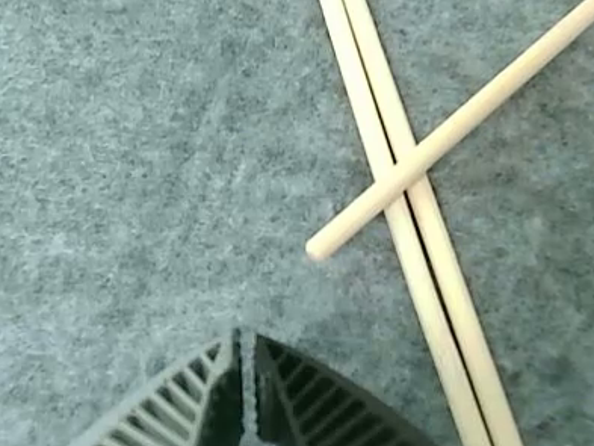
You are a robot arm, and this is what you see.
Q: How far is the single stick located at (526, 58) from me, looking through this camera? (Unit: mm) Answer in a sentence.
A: Its depth is about 171 millimeters.
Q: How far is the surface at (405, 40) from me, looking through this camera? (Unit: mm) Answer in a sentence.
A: Its depth is about 174 millimeters.
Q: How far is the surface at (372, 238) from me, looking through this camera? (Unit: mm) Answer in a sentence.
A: Its depth is about 158 millimeters.
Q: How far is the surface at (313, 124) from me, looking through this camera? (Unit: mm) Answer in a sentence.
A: Its depth is about 166 millimeters.
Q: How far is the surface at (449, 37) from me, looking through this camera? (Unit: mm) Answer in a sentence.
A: Its depth is about 174 millimeters.
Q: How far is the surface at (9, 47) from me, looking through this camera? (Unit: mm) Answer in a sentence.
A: Its depth is about 172 millimeters.
